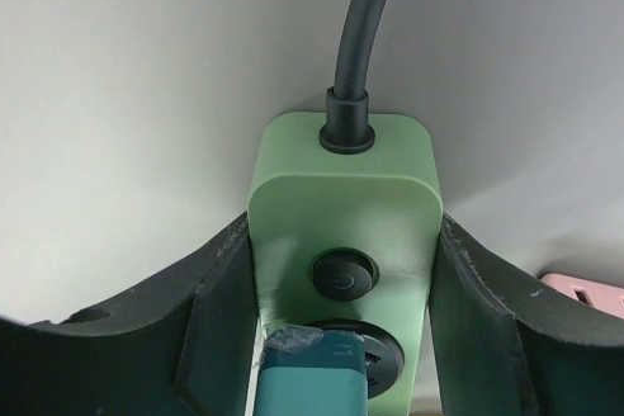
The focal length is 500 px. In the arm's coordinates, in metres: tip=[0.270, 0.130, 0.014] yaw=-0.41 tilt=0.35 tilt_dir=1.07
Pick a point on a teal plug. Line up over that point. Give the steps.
Teal plug: at (316, 397)
Spot straight below the gripper: (343, 221)
Error right in the image ≈ -0.007 m
Error up in the image ≈ -0.012 m
Image right, in the arm's axes = (cos(yaw), sin(yaw)) = (cos(-0.41), sin(-0.41)) = (0.917, -0.399)
Image up, in the arm's axes = (-sin(yaw), cos(yaw)) = (0.399, 0.917)
Move = error right × image right + error up × image up = -0.007 × (0.917, -0.399) + (-0.012) × (0.399, 0.917) = (-0.011, -0.008) m
Goal = tip + move = (0.270, 0.130) + (-0.011, -0.008) = (0.259, 0.122) m
Length of the move = √((-0.011)² + (-0.008)²) = 0.014 m
Lined up already (within 0.02 m)? 0.014 < 0.02, so yes
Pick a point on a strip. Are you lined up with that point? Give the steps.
Strip: at (345, 189)
Spot straight below the gripper: (343, 221)
Error right in the image ≈ 0.001 m
Error up in the image ≈ 0.031 m
Image right, in the arm's axes = (cos(yaw), sin(yaw)) = (cos(-0.41), sin(-0.41)) = (0.917, -0.399)
Image up, in the arm's axes = (-sin(yaw), cos(yaw)) = (0.399, 0.917)
Move = error right × image right + error up × image up = 0.001 × (0.917, -0.399) + 0.031 × (0.399, 0.917) = (0.013, 0.028) m
Goal = tip + move = (0.270, 0.130) + (0.013, 0.028) = (0.283, 0.158) m
Length of the move = √(0.013² + 0.028²) = 0.031 m
Lined up (within 0.02 m)? 0.031 ≥ 0.02, so no
